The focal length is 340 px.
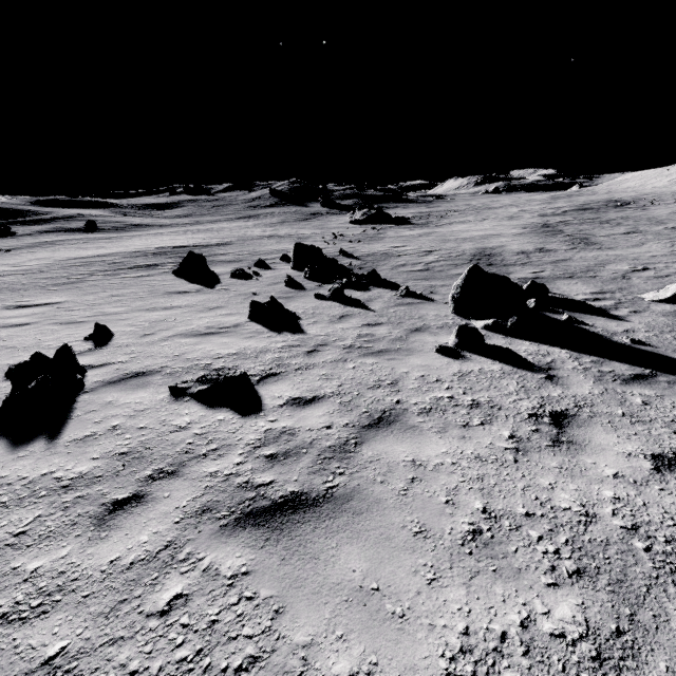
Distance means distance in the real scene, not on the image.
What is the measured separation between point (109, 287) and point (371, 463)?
14994 millimetres

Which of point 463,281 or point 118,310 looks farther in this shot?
point 118,310

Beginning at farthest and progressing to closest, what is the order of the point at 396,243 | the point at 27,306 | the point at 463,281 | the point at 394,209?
the point at 394,209, the point at 396,243, the point at 27,306, the point at 463,281

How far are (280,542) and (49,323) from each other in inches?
392

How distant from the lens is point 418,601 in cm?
213

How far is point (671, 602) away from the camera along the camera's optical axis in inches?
84.0

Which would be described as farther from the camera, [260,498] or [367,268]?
[367,268]

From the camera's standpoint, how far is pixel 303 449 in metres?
3.63

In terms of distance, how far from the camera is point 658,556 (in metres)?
2.44

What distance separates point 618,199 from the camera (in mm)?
51625

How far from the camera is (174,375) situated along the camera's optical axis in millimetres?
5559

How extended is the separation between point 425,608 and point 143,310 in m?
10.8

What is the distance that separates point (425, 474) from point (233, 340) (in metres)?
5.27

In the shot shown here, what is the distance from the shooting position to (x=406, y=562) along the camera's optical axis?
93.7 inches

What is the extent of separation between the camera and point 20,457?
11.4 ft

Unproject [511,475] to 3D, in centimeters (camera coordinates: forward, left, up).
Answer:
(324, -167, -132)

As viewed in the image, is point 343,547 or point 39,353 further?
point 39,353

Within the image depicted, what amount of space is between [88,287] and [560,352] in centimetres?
1692

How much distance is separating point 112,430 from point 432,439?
3721 mm

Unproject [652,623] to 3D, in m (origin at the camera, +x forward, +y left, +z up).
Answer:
(2.02, -1.88, -1.71)

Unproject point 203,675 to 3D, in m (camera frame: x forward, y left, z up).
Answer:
(1.76, 0.70, -1.76)

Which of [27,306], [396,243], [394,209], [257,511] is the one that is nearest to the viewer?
[257,511]

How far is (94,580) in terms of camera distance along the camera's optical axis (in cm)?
224
